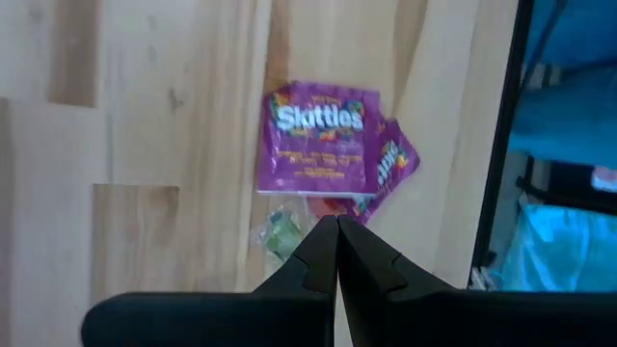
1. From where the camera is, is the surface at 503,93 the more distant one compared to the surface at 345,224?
Yep
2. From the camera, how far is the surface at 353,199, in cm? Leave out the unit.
22.3
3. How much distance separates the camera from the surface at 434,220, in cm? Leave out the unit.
27.7
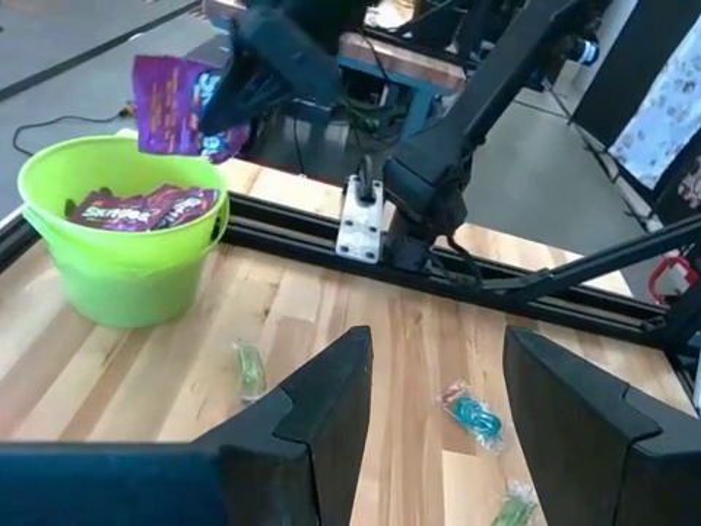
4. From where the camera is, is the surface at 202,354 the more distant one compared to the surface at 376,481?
Yep
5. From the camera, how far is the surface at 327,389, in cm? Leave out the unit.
7.3
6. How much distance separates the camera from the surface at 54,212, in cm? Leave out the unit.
41.1
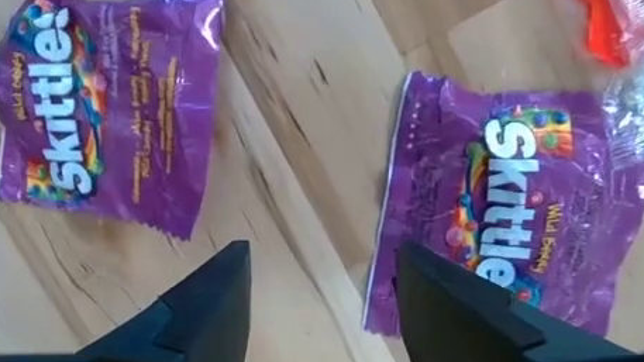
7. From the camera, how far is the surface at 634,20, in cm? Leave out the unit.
13.5
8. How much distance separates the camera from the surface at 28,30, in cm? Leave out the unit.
13.0
